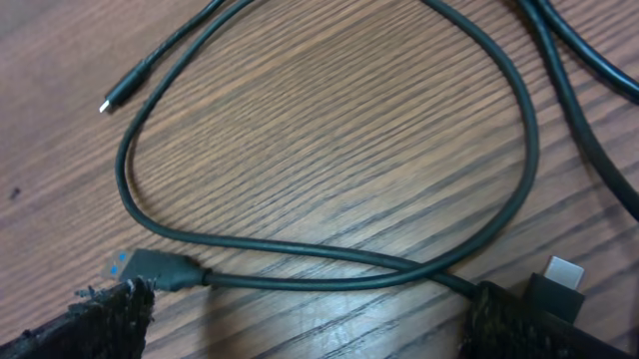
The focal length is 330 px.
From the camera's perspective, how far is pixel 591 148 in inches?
4.07

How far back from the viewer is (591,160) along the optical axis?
10.3 centimetres

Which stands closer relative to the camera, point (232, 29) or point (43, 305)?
point (43, 305)

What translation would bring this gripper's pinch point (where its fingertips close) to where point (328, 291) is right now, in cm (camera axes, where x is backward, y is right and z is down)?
(-1.6, 0.4, 0.4)

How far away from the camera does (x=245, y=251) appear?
124 millimetres

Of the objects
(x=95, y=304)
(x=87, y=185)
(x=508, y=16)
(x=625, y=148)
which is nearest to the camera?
(x=95, y=304)

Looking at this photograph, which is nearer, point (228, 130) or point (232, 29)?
point (228, 130)

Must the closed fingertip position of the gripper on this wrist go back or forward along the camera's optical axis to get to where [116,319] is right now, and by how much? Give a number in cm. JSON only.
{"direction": "back", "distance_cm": 2.0}

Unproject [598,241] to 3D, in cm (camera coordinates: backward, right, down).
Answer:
(-9.7, 8.5, 1.9)

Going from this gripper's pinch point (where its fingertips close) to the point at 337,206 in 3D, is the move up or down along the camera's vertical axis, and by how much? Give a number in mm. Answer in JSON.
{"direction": "up", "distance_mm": 24}

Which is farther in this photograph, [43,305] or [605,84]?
[43,305]

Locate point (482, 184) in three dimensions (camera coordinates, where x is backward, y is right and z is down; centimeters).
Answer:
(-11.1, 5.7, 0.3)

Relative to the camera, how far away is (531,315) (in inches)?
2.81

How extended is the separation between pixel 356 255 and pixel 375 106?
62 millimetres

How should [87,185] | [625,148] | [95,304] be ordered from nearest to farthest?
[95,304], [625,148], [87,185]

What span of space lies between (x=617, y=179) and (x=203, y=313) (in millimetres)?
144

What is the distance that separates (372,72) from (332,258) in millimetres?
81

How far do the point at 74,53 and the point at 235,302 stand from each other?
194mm

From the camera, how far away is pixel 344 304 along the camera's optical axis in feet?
0.355

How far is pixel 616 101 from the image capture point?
11.0 cm

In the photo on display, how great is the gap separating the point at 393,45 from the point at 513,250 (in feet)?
0.313

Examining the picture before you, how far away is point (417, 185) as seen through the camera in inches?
4.60

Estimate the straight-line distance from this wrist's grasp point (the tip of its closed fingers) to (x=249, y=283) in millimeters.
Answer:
32

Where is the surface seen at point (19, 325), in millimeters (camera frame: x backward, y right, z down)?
(-138, -127, 63)

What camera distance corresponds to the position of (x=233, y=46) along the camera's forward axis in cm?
16.8

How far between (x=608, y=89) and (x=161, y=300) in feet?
0.595

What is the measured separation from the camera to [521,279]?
9.8 centimetres
